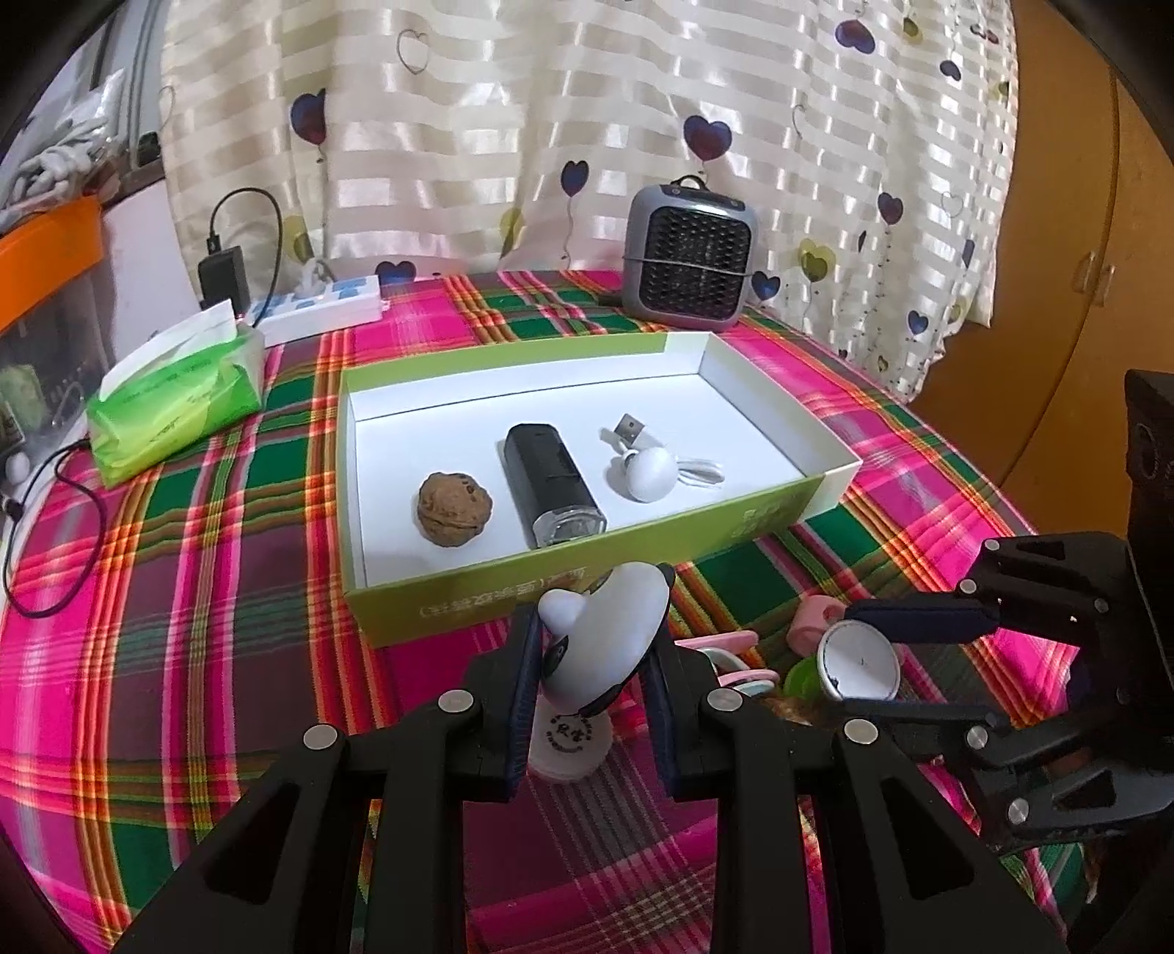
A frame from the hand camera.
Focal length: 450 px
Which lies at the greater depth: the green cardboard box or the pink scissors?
the green cardboard box

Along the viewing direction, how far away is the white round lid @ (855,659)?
about 120 millimetres

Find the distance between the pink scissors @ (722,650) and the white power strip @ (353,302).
about 379 millimetres

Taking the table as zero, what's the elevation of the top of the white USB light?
about 26 millimetres

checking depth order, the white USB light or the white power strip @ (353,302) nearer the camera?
the white USB light

